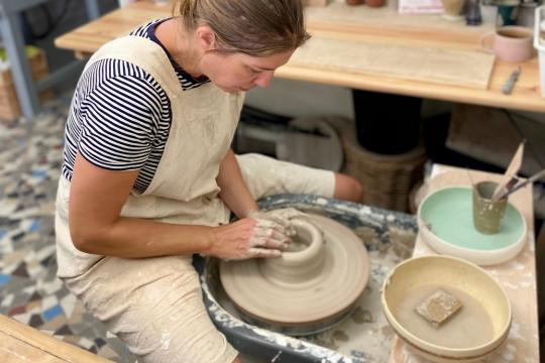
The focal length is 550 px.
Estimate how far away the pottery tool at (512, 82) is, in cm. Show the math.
Edges: (518, 66), (505, 94)
Actual span across the view ~ 9.6 cm
Span in the image = sqrt((518 - 505)**2 + (94 - 66)**2) = 31 px
Depth = focal length * actual span / span in the image = 550 * 9.6 / 31 = 170.3 cm
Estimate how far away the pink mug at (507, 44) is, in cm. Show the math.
Edges: (480, 43), (533, 43)
Actual span across the view ~ 17.7 cm
Span in the image = 533 - 480 = 53 px
Depth = focal length * actual span / span in the image = 550 * 17.7 / 53 = 183.7 cm
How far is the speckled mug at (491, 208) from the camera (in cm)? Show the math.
Edges: (489, 181), (491, 234)
Actual span across the view ~ 13.3 cm
Span in the image = sqrt((491 - 489)**2 + (234 - 181)**2) = 53 px
Depth = focal length * actual span / span in the image = 550 * 13.3 / 53 = 138.0 cm
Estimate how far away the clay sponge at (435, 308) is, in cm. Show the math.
Edges: (423, 319), (455, 295)
Actual span across the view ~ 8.4 cm
Span in the image = sqrt((455 - 423)**2 + (319 - 295)**2) = 40 px
Depth = focal length * actual span / span in the image = 550 * 8.4 / 40 = 115.5 cm
